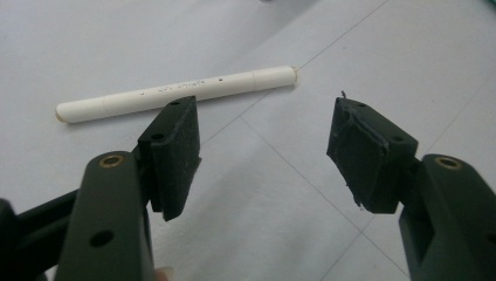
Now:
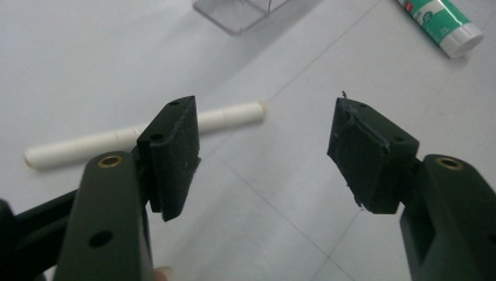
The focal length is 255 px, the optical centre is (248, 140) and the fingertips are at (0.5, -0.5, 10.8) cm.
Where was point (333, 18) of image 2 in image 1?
out of view
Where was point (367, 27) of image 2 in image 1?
out of view
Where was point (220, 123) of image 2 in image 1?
[249, 87]
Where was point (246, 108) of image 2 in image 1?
[277, 73]
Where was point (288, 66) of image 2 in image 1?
[323, 33]
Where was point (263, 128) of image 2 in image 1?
[295, 94]
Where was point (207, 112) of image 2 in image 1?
[236, 76]
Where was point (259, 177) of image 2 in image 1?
[287, 144]
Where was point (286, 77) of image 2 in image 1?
[321, 44]
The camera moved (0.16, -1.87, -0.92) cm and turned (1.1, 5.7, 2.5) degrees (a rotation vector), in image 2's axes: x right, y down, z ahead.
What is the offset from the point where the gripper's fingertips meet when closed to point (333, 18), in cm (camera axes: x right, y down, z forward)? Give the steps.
Same point in image 1: out of view, so can't triangulate
Depth by eye ~ 23.5 cm
Right of the camera ~ 8.0 cm
Down from the camera ~ -11.4 cm
Offset = (right, down, depth) - fingertips = (8.0, -11.4, 23.5) - (0.5, -0.5, 10.8) = (7.5, -10.9, 12.7) cm
If I closed now, would that point be between the fingertips? no
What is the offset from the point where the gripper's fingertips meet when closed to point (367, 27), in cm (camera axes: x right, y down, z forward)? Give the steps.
Same point in image 1: out of view, so can't triangulate
Depth by eye ~ 23.2 cm
Right of the camera ~ 11.0 cm
Down from the camera ~ -10.4 cm
Offset = (right, down, depth) - fingertips = (11.0, -10.4, 23.2) - (0.5, -0.5, 10.8) = (10.5, -9.9, 12.4) cm
If I closed now, would that point be between the fingertips? no
